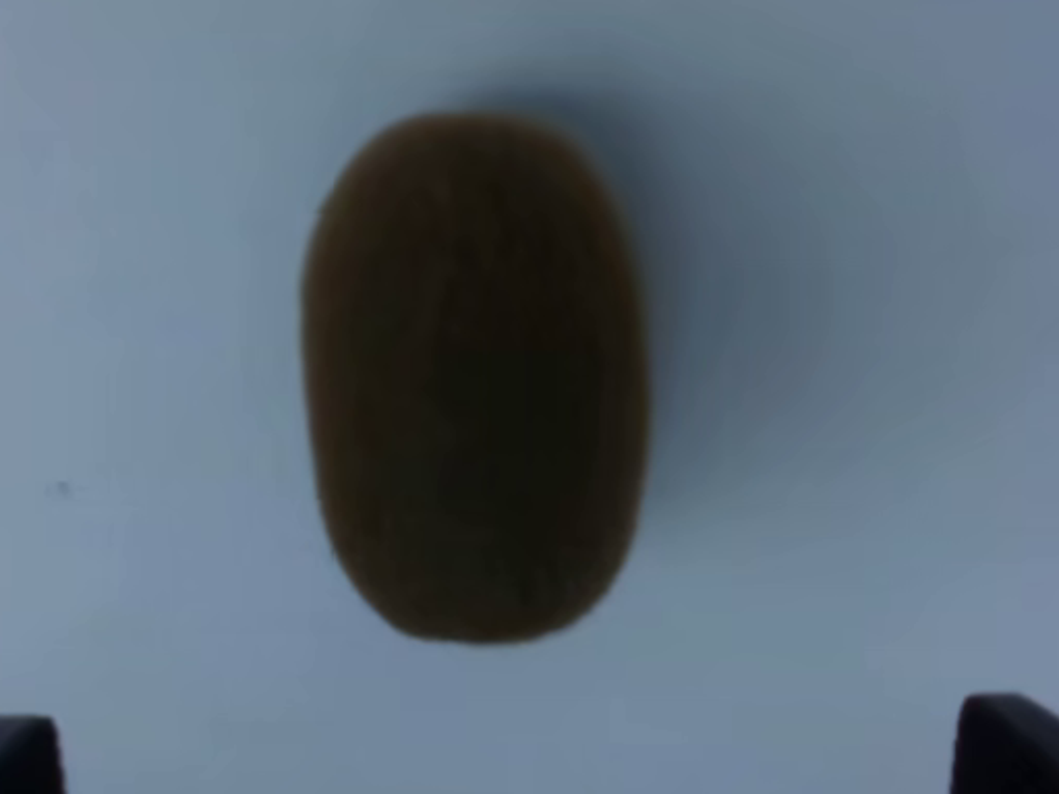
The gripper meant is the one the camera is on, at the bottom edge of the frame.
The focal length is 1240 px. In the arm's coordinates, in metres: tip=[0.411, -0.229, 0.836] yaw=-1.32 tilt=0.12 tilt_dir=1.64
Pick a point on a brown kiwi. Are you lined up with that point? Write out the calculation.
Brown kiwi: at (477, 374)
Where the gripper would land: (547, 498)
Gap right in the picture: about -0.010 m
Gap up in the picture: about 0.018 m
Picture right, in the arm's axes = (cos(yaw), sin(yaw)) = (cos(-1.32), sin(-1.32)) = (0.248, -0.969)
Picture up, in the arm's axes = (-sin(yaw), cos(yaw)) = (0.969, 0.248)
Move = gap right * picture right + gap up * picture up = -0.010 * (0.248, -0.969) + 0.018 * (0.969, 0.248) = (0.015, 0.014) m
New position = tip + move = (0.411, -0.229) + (0.015, 0.014) = (0.426, -0.215) m
Distance to move = sqrt(0.015^2 + 0.014^2) = 0.021 m
Lined up (within 0.02 m)? 0.021 >= 0.02, so no
